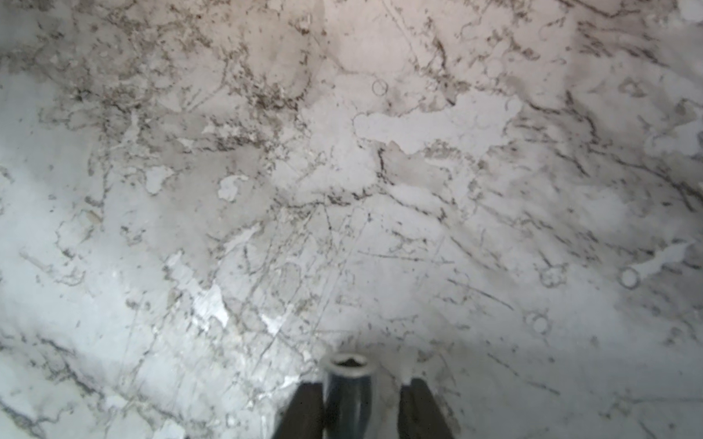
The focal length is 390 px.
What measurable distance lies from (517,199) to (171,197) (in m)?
0.105

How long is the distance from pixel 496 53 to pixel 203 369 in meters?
0.124

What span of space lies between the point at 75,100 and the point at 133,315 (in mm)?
70

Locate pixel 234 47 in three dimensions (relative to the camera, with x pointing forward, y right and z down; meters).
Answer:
(0.124, -0.038, -0.052)

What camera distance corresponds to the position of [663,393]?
0.103m

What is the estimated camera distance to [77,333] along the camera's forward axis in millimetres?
129

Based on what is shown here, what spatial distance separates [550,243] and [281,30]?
10.1 cm

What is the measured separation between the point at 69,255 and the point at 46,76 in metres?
0.059

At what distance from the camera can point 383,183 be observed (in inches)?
4.54

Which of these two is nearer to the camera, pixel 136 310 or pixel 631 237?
pixel 631 237

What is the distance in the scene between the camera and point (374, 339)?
115mm

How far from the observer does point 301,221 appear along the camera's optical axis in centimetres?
11.9

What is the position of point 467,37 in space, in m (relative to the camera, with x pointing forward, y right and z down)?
(0.112, 0.035, -0.051)

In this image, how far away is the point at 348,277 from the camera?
116 millimetres

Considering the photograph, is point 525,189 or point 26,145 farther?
point 26,145

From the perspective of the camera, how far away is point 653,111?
0.104 m

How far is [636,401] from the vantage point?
0.104 meters

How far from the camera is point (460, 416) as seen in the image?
111mm

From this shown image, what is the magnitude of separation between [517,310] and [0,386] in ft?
0.532

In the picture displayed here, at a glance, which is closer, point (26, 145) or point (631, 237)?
point (631, 237)

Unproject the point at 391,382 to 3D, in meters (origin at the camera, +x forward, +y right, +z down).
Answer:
(0.114, 0.011, 0.042)
